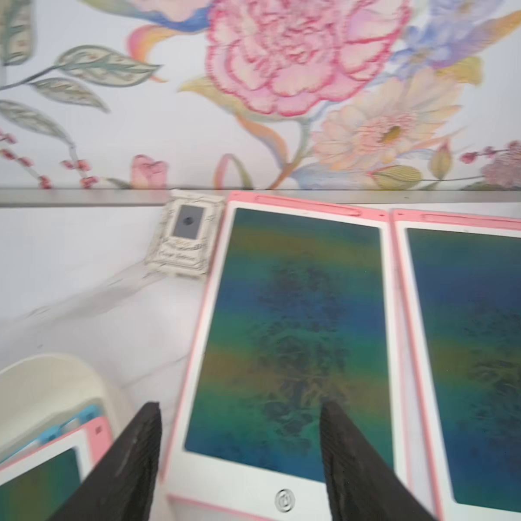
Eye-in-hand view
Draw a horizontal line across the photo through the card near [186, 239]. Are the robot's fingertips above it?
no

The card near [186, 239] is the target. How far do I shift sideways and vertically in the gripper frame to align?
left: 0.059 m / down: 0.038 m

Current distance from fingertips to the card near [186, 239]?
about 0.230 m

